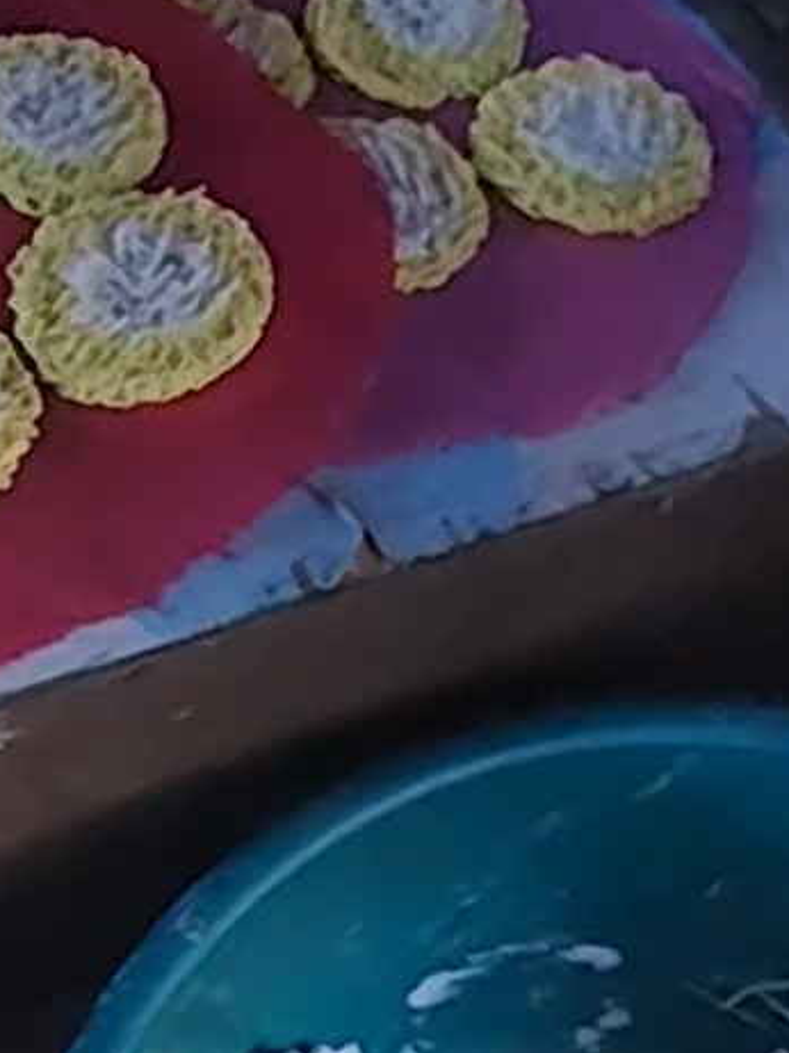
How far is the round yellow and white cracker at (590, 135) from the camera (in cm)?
57.2
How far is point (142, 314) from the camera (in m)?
0.506
